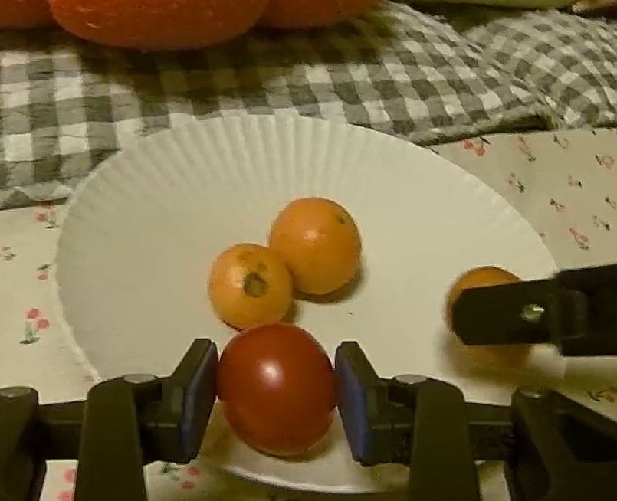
Of the two, the surface at 598,27 and the surface at 319,259, which is closest to the camera?

The surface at 319,259.

Tell me how far it is between the surface at 598,27 and the surface at 188,377. (in m)

0.587 m.

If I drew a straight line from the surface at 155,298 to the surface at 395,329, how long would it be in m?

0.102 m.

What's the depth of the surface at 188,377 in this frame in m?

0.120 m.

